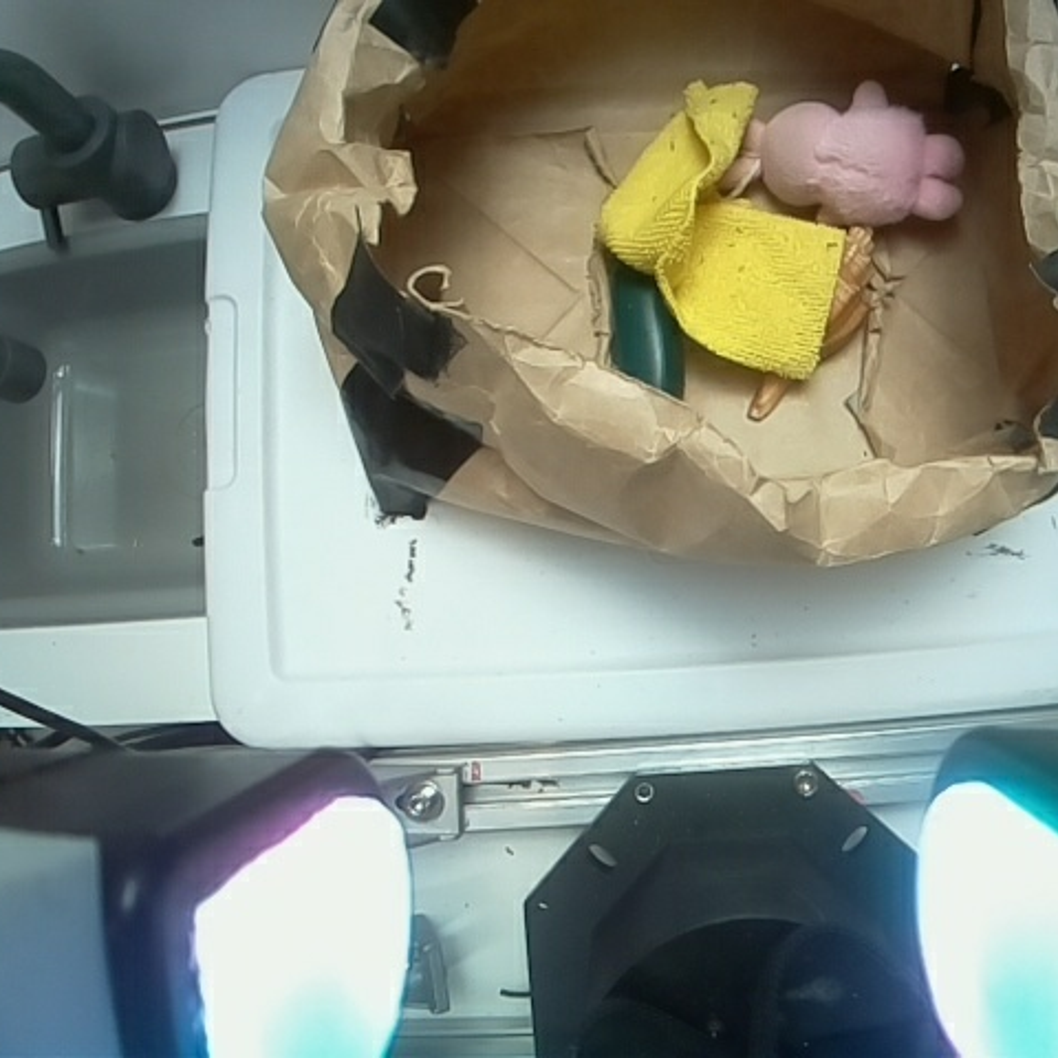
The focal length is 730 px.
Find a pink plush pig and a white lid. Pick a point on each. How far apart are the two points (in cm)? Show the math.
Pink plush pig: pixel (851, 157), depth: about 25.6 cm
White lid: pixel (695, 631), depth: about 27.4 cm
Gap in the image plane: about 18.1 cm
Depth gap = 27.4 - 25.6 = 1.8 cm
Distance = sqrt(gap in the image plane^2 + depth gap^2) = sqrt(18.1^2 + 1.8^2) = 18.2 cm
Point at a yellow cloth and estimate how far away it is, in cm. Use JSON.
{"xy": [719, 247], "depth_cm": 26.5}
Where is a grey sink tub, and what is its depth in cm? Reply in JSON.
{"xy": [91, 441], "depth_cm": 30.1}
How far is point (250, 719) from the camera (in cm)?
27.4
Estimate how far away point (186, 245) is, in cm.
30.1
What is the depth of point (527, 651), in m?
0.274
